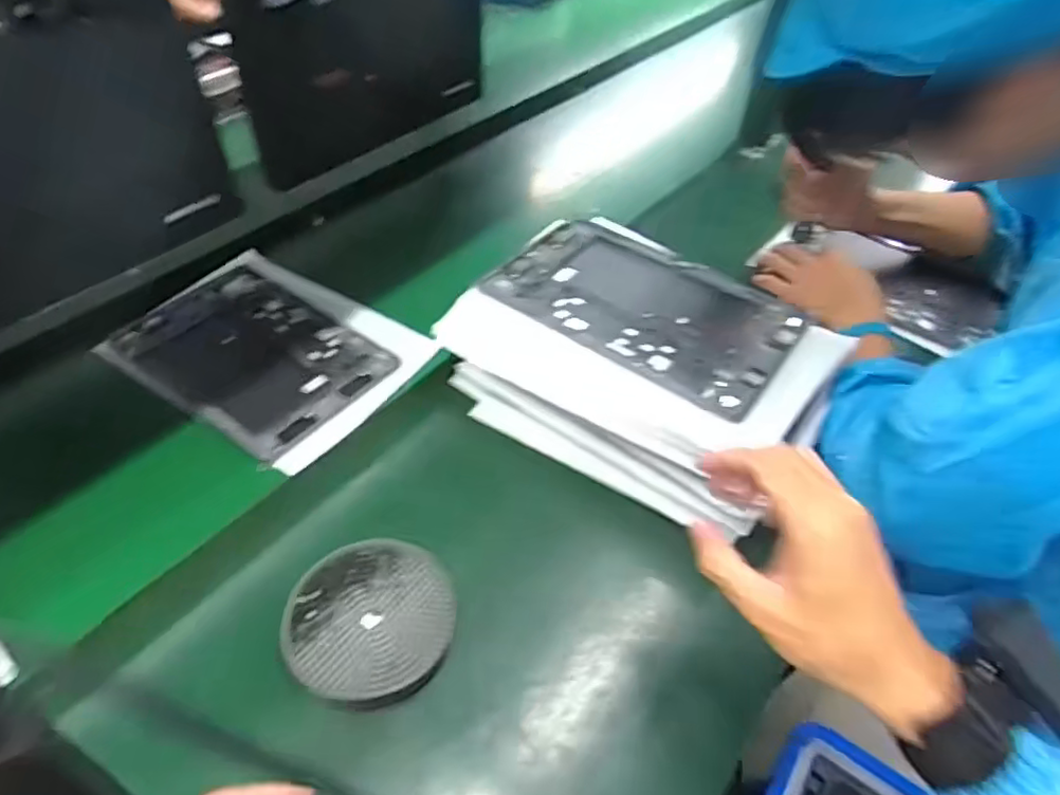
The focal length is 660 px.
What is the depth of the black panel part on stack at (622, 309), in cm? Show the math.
Opposite edges: (528, 245), (772, 374)
Physical size ≈ 24.5 cm
Size in pixels = √((772 - 528)² + (374 - 245)²) = 276 px
Depth = focal length · physical size / size in pixels = 660 · 24.5 / 276 = 58.6 cm
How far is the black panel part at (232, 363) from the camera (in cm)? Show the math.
Opposite edges: (101, 350), (398, 365)
Physical size ≈ 29.6 cm
Size in pixels = √((398 - 101)² + (365 - 350)²) = 297 px
Depth = focal length · physical size / size in pixels = 660 · 29.6 / 297 = 65.8 cm
